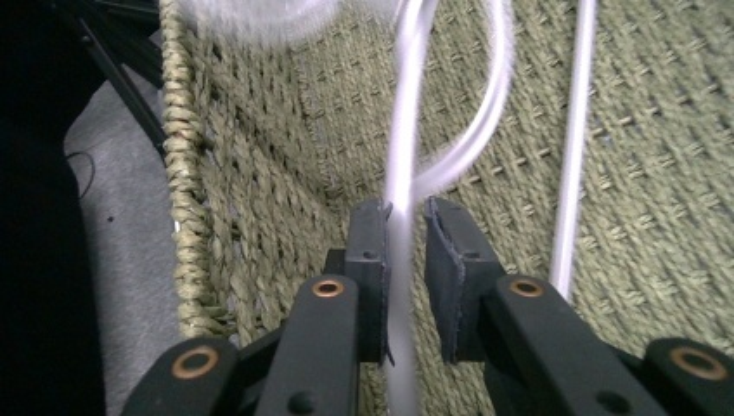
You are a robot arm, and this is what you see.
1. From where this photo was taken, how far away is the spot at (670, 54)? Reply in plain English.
Close to 0.180 m.
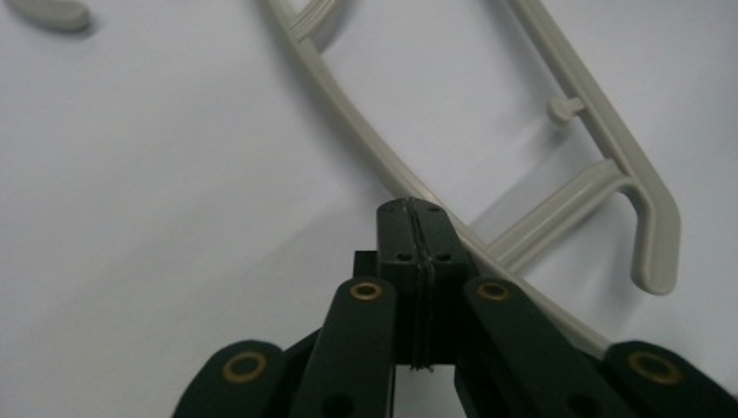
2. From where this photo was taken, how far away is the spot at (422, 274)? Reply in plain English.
Close to 0.073 m.
